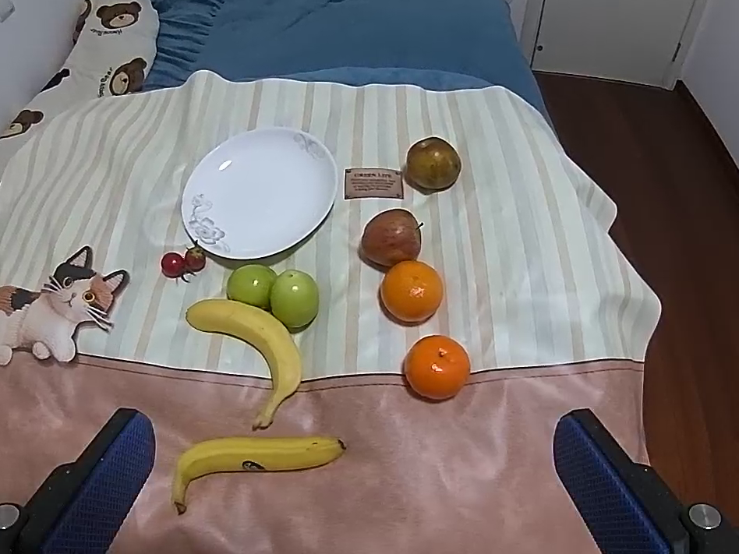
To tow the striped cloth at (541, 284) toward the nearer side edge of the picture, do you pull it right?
yes
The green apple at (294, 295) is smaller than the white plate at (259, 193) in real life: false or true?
true
